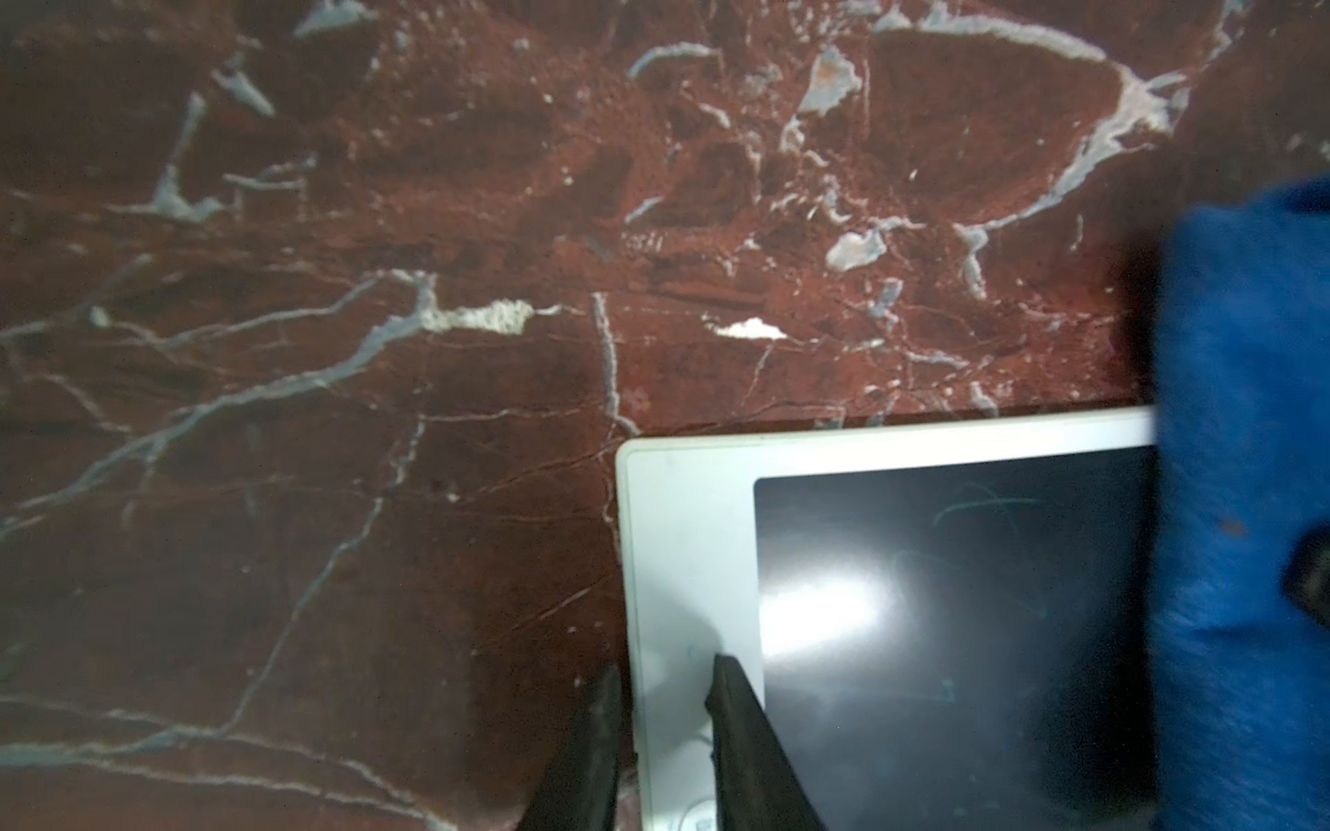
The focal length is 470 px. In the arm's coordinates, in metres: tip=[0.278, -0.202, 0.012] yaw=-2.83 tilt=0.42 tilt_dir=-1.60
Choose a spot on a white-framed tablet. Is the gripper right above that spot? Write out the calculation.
White-framed tablet: at (935, 586)
Where the gripper would land: (664, 676)
Gap right in the picture ≈ 0.060 m
Gap up in the picture ≈ 0.014 m
Picture right, in the arm's axes = (cos(yaw), sin(yaw)) = (cos(-2.83), sin(-2.83)) = (-0.952, -0.307)
Picture up, in the arm's axes = (-sin(yaw), cos(yaw)) = (0.307, -0.952)
Move = gap right × picture right + gap up × picture up = 0.060 × (-0.952, -0.307) + 0.014 × (0.307, -0.952) = (-0.053, -0.032) m
New position = tip + move = (0.278, -0.202) + (-0.053, -0.032) = (0.225, -0.234) m
Length of the move = √((-0.053)² + (-0.032)²) = 0.062 m
Lined up (within 0.02 m)? 0.062 ≥ 0.02, so no
